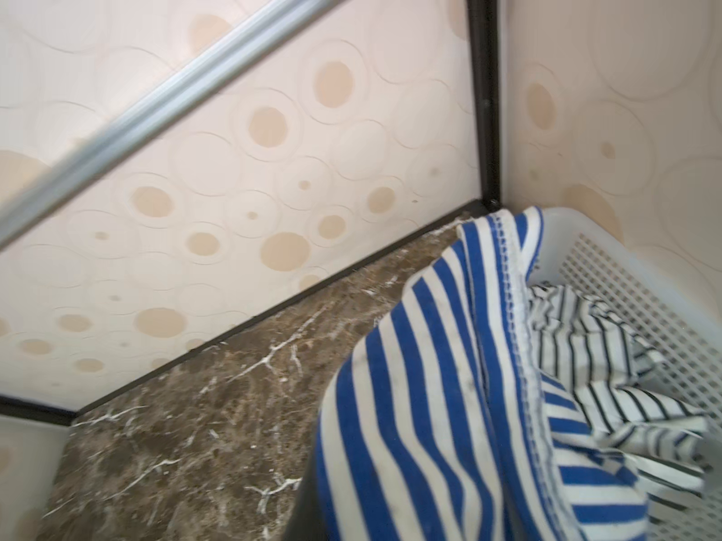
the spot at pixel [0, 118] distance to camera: 13.2 inches
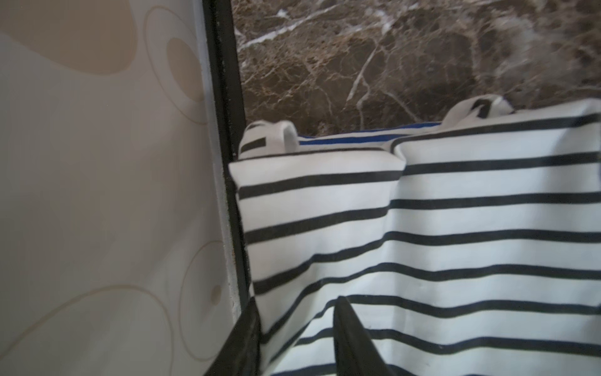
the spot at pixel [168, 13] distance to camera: 8.1 inches
